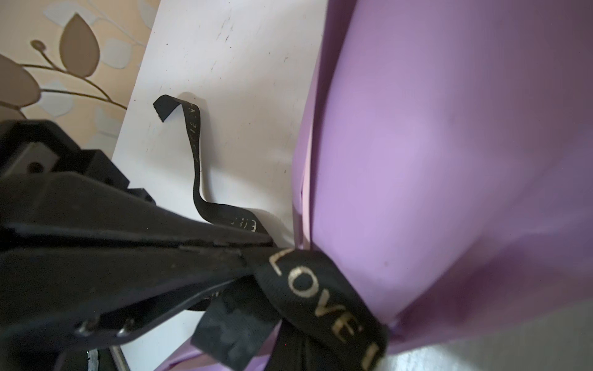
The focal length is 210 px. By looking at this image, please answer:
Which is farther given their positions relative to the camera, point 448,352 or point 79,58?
point 79,58

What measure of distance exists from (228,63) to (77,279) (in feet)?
0.895

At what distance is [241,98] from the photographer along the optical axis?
0.789ft

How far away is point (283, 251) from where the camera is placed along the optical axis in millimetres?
78

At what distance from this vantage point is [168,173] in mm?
304

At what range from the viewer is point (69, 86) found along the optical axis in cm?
43.6

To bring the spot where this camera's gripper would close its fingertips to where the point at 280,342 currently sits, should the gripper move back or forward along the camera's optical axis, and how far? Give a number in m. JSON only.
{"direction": "back", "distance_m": 0.031}

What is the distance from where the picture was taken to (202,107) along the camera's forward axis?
286 mm

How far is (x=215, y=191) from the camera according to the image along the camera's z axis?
0.776 feet

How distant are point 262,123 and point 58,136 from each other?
0.146 m

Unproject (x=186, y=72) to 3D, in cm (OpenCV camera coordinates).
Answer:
(-18.9, -16.2, 33.2)

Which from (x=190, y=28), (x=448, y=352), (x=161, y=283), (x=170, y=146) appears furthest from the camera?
(x=190, y=28)

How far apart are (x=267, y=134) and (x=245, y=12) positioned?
7.02 inches

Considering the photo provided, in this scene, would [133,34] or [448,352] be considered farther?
[133,34]

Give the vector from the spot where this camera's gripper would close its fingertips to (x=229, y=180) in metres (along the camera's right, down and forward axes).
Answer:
(-0.081, -0.051, 0.133)

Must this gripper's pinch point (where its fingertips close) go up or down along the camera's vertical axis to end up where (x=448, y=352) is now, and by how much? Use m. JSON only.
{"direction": "down", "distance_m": 0.034}

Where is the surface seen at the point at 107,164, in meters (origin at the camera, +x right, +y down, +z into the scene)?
(-0.102, -0.008, 0.107)

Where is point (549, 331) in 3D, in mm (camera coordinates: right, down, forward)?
(109, 63, 93)

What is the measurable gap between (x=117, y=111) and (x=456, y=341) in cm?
70.4

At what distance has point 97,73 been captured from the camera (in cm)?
46.3

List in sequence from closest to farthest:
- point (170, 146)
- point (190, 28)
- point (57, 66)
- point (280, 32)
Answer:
1. point (280, 32)
2. point (170, 146)
3. point (190, 28)
4. point (57, 66)

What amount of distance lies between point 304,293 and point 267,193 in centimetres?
13.2

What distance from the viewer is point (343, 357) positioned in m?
0.063

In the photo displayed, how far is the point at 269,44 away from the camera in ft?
0.762

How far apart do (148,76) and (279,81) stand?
37.5cm

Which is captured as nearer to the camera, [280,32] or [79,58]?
[280,32]

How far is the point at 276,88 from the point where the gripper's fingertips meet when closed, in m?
0.185
